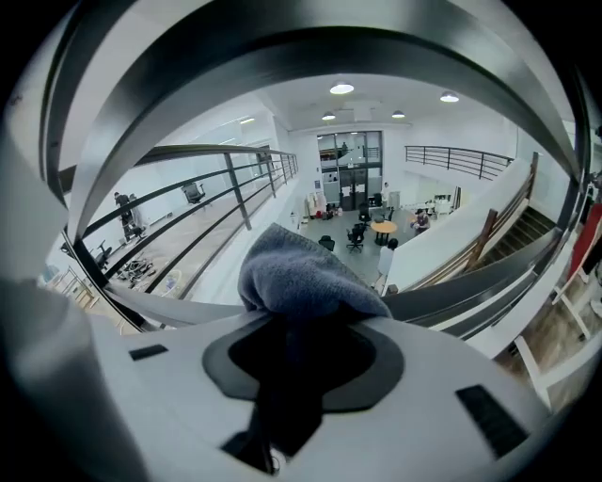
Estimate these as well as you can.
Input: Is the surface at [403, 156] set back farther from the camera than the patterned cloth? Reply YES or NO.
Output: There isn't a patterned cloth in this view.
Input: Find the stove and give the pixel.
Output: I can't spot any stove.
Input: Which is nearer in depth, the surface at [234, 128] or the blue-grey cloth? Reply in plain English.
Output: In the comparison between the surface at [234, 128] and the blue-grey cloth, the closer to the camera is the blue-grey cloth.
